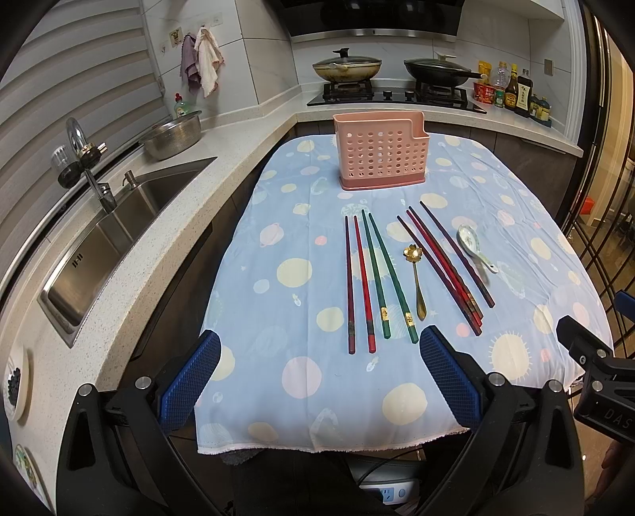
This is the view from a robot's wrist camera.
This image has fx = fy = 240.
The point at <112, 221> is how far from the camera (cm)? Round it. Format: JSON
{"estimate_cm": 57}
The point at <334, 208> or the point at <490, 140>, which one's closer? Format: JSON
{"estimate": "point at <334, 208>"}
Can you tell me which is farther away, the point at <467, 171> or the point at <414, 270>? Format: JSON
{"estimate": "point at <467, 171>"}
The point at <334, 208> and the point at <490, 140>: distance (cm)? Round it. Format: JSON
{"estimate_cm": 78}
